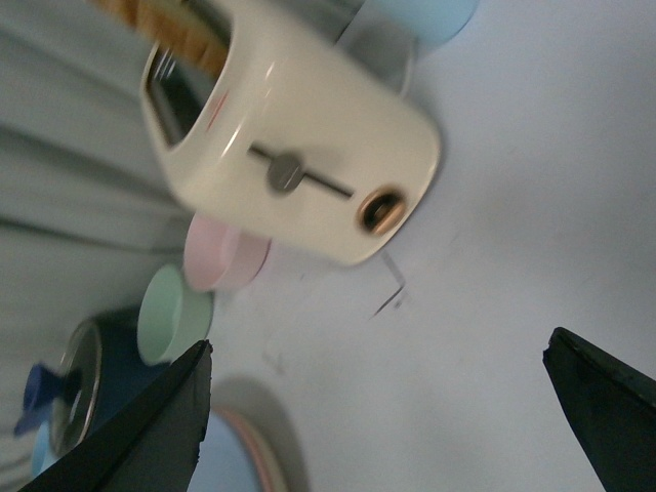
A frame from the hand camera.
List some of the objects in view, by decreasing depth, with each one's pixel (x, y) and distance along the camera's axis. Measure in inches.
1. green cup: [173, 317]; 21.1 in
2. blue pot lid: [81, 362]; 20.2 in
3. pink cup: [218, 255]; 19.1 in
4. dark blue pot: [103, 365]; 19.0 in
5. toy bread slice: [170, 24]; 9.3 in
6. cream toy toaster: [256, 123]; 8.4 in

